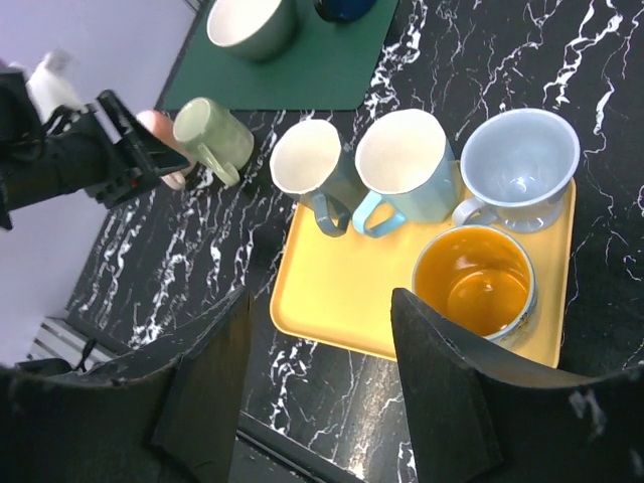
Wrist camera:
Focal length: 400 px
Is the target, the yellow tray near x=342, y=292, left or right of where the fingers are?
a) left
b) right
b
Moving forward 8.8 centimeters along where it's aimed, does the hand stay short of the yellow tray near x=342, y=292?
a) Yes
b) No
a
